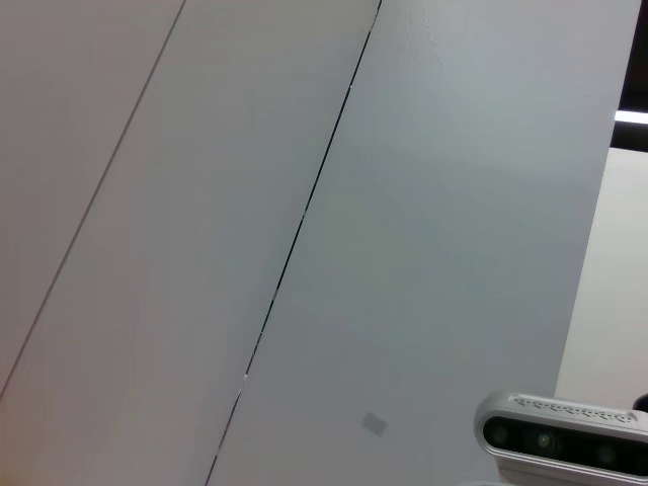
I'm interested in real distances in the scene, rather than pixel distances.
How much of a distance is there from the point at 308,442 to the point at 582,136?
579 mm

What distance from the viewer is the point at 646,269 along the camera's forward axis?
5.555ft

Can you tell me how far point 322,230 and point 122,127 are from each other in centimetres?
42.8

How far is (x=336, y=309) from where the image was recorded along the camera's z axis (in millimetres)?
880

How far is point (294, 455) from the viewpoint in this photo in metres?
0.813

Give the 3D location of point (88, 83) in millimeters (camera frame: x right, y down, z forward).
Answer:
(-190, -135, 517)

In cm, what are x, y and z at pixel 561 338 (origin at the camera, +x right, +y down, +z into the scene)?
(31.2, 11.9, 79.4)

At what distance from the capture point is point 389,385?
0.819 meters

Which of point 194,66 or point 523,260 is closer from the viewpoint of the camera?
point 194,66

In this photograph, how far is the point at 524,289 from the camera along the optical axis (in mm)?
827

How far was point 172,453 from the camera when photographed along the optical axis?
0.739m

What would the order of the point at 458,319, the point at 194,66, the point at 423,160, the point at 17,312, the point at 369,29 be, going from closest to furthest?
the point at 17,312 < the point at 194,66 < the point at 458,319 < the point at 423,160 < the point at 369,29

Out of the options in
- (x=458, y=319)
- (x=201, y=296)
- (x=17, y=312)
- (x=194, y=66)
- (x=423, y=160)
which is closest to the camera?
(x=17, y=312)

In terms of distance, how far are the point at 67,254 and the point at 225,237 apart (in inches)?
9.85

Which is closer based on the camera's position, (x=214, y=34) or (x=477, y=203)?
(x=214, y=34)

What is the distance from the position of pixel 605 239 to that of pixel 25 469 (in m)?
1.620

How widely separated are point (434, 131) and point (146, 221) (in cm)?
51.5

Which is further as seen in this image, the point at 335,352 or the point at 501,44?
the point at 501,44

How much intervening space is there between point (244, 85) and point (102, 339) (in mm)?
337

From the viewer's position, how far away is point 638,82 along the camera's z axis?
2360 mm

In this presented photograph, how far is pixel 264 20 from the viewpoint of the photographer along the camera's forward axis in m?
0.752

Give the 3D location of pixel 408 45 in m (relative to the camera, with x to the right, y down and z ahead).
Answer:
(0.153, -0.336, 1.038)

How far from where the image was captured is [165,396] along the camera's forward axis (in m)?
0.701
